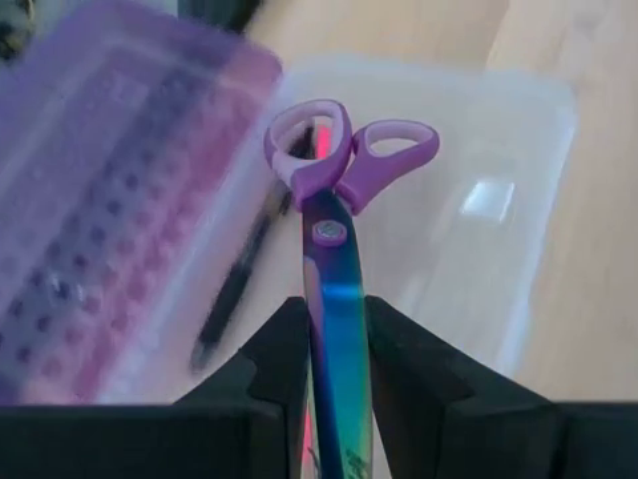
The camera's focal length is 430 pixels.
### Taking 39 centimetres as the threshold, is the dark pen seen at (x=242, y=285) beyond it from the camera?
nope

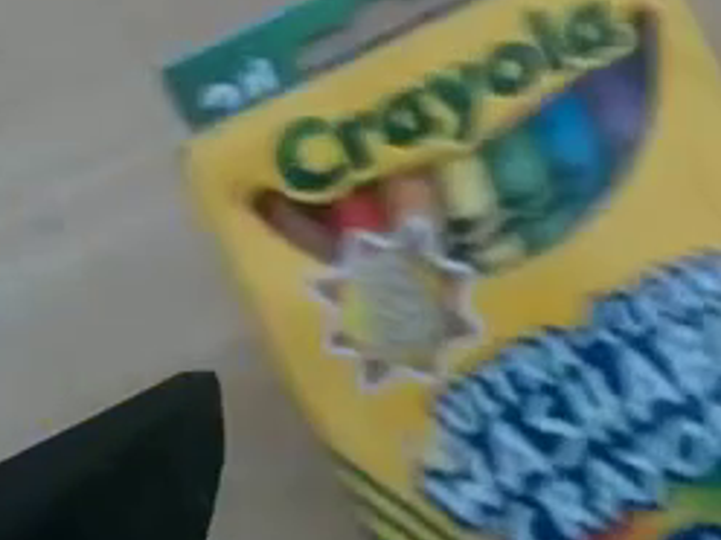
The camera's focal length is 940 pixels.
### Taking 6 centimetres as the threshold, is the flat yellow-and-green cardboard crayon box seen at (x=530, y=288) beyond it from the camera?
yep

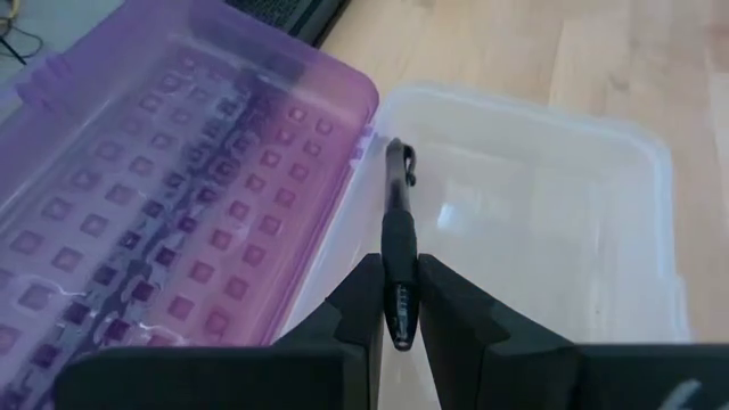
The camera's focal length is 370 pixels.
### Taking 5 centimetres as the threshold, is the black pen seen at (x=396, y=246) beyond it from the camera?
yep

